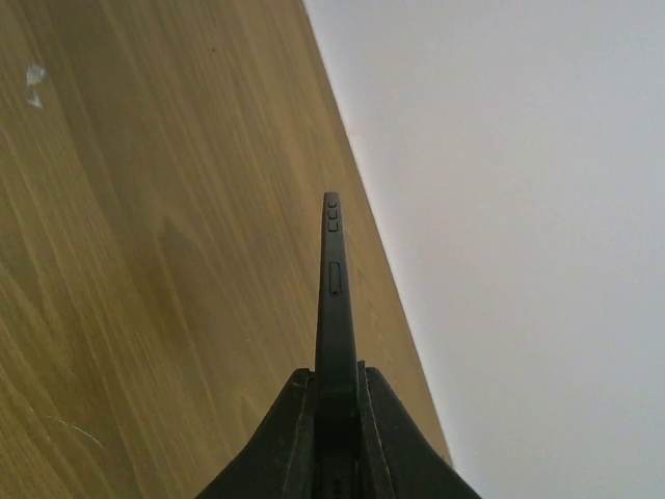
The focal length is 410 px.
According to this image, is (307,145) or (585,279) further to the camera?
(585,279)

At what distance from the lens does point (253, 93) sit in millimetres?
286

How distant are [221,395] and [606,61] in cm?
35.5

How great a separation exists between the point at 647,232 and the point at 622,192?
38mm

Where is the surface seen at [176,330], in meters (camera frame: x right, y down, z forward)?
(-0.080, 0.040, 0.205)

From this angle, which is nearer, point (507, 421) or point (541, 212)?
point (541, 212)

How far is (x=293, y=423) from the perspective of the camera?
6.5 centimetres

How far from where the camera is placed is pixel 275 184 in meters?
0.290

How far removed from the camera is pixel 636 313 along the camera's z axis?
353mm

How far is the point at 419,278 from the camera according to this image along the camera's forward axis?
0.446 m

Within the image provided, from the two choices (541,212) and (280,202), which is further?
(541,212)

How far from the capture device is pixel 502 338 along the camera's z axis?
423 millimetres

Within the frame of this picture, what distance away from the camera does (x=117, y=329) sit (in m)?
0.181

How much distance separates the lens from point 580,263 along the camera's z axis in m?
0.361

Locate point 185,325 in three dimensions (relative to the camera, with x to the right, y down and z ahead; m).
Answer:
(-0.077, 0.039, 0.210)

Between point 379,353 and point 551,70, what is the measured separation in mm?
276

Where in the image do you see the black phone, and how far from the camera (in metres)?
(333, 281), 0.107 metres

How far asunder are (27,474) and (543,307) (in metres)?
0.399
